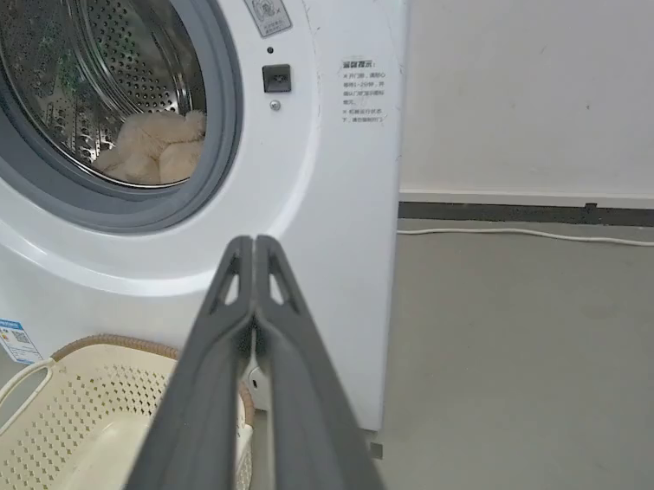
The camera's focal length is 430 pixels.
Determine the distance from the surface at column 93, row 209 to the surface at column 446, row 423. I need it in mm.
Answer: approx. 543 mm
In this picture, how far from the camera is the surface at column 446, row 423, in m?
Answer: approx. 0.629 m
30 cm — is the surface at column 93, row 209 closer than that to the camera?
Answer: no
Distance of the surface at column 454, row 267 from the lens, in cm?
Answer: approx. 88.4 cm
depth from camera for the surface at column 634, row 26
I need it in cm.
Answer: approx. 73.8 cm
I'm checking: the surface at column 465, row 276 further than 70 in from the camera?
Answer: no
